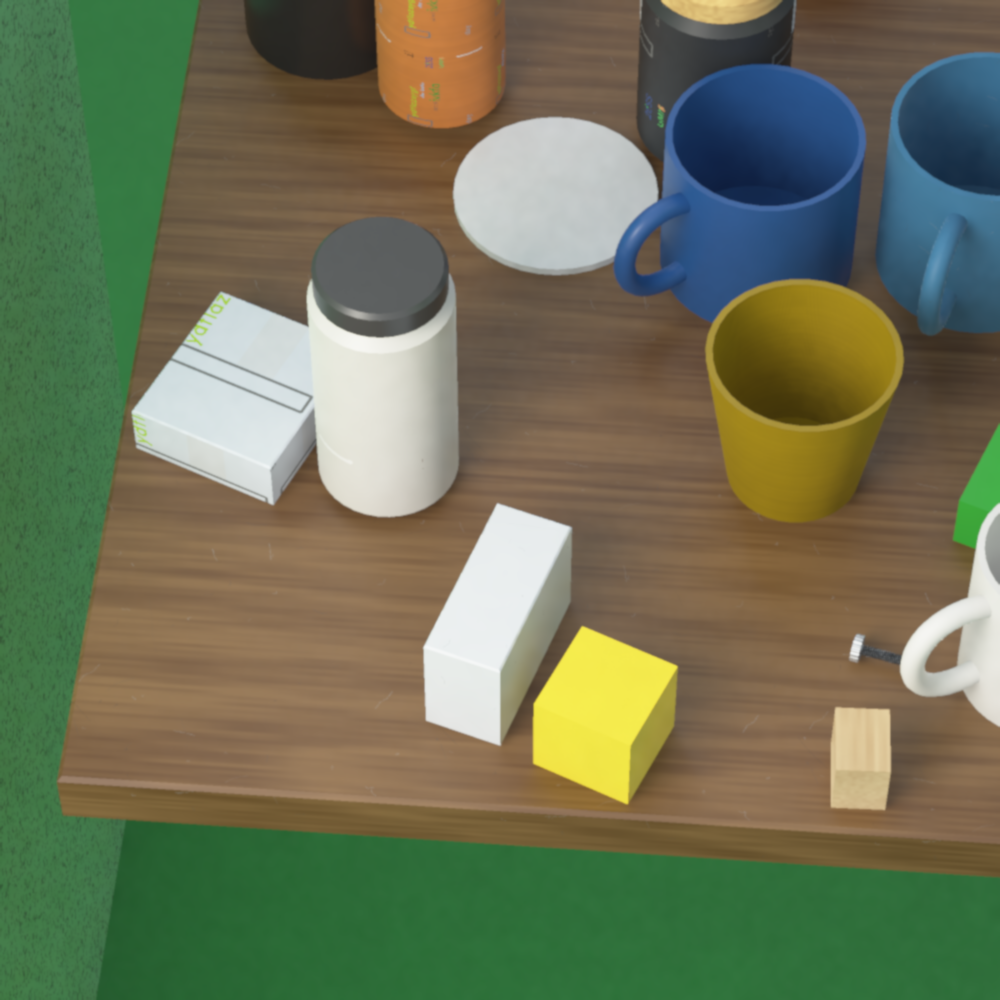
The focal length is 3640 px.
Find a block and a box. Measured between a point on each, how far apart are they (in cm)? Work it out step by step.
Block: pixel (860, 758), depth ≈ 149.7 cm
Box: pixel (234, 400), depth ≈ 161.4 cm
Difference across the image ≈ 30.5 cm
Depth difference = 161.4 − 149.7 = 11.7 cm
Straight-line distance = √(difference across the image² + depth difference²) = √(30.5² + 11.7²) = 32.7 cm
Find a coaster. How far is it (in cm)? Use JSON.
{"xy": [552, 194], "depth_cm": 172.0}
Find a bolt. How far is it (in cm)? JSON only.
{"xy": [871, 652], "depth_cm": 155.5}
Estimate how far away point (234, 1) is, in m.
1.80
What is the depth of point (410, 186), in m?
1.73
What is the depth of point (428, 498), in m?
1.60
